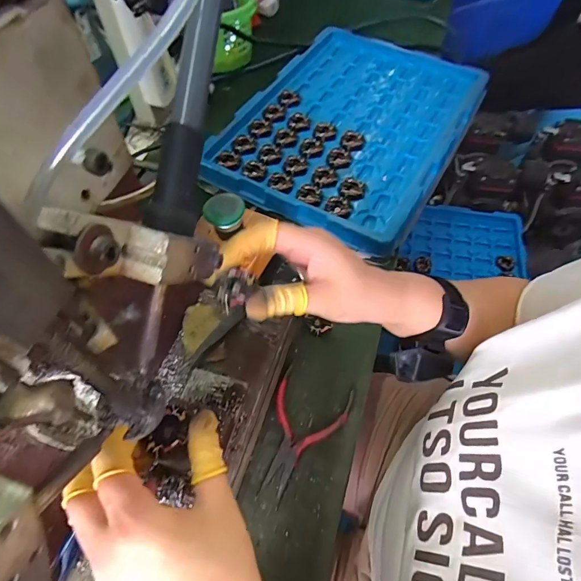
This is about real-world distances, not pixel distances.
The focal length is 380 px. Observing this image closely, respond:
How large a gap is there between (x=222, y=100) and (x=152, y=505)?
60.3 centimetres

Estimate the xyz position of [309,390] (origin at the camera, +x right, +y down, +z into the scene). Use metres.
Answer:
(0.019, 0.099, 0.370)

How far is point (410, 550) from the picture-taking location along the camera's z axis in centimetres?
26.9

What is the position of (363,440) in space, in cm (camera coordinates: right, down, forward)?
(9.5, 19.6, 48.9)

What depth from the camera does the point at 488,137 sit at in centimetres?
90.9

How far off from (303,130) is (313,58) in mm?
159

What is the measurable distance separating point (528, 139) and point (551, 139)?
5.3 centimetres

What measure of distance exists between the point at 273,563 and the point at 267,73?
0.665 m

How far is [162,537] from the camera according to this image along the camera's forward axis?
17.6cm

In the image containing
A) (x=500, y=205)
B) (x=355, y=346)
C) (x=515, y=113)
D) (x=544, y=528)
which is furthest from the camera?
(x=515, y=113)

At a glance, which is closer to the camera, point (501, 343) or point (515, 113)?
point (501, 343)

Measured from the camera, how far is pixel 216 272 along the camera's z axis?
27.8 centimetres

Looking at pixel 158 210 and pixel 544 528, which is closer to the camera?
pixel 158 210

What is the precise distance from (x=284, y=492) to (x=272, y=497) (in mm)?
11

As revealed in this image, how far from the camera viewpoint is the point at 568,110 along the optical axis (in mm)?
1113

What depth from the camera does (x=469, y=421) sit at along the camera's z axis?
275mm

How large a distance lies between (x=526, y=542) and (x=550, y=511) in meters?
0.022

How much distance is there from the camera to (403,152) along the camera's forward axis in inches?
20.11

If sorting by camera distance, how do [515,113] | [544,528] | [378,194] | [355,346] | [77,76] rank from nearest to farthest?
[77,76]
[544,528]
[355,346]
[378,194]
[515,113]

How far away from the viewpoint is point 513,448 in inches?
9.43

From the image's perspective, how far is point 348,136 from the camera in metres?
0.520

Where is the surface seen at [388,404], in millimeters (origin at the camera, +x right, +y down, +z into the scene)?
(127, 147, 485)

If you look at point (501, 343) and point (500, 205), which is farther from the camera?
point (500, 205)
